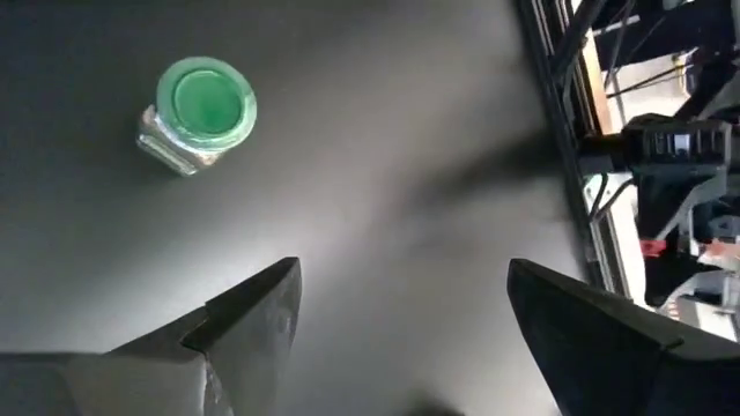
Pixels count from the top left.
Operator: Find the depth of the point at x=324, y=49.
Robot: It's roughly 32.7 centimeters from the lens.
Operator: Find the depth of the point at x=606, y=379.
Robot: It's roughly 6.9 centimeters from the lens.
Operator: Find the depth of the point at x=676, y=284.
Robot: It's roughly 35.6 centimeters from the lens.
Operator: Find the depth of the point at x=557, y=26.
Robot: It's roughly 49.8 centimeters from the lens.
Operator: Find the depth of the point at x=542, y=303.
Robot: It's roughly 8.9 centimeters from the lens.
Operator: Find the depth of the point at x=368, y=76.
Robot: It's roughly 35.4 centimeters from the lens.
